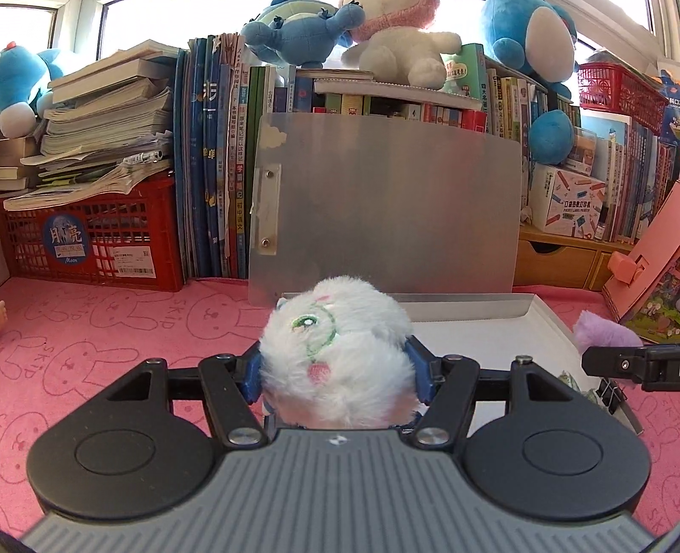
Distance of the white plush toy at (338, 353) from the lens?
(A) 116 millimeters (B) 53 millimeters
A
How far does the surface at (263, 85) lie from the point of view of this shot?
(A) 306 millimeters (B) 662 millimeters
A
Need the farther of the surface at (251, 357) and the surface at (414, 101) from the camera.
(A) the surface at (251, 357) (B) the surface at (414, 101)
B
